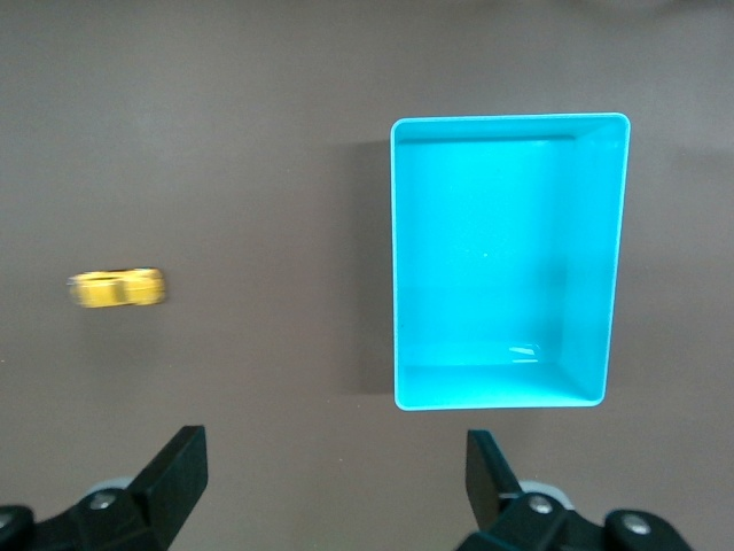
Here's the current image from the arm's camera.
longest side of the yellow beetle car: 12.9 centimeters
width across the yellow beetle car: 4.6 centimeters
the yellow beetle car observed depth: 56.5 centimeters
